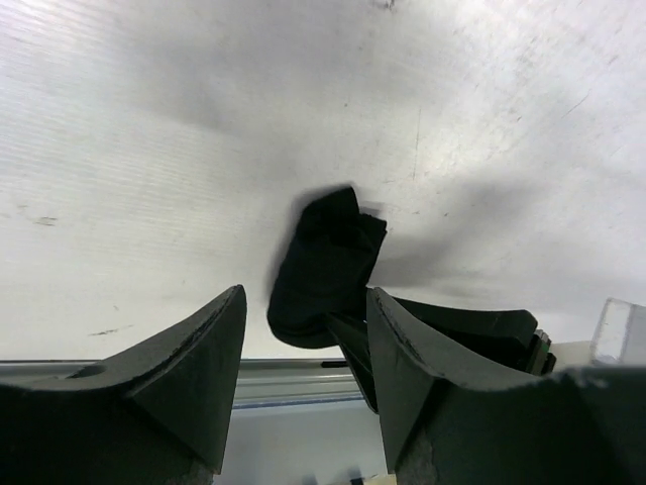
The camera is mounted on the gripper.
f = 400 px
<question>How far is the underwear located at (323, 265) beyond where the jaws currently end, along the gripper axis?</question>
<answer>The underwear located at (323, 265) is 60 millimeters ahead.</answer>
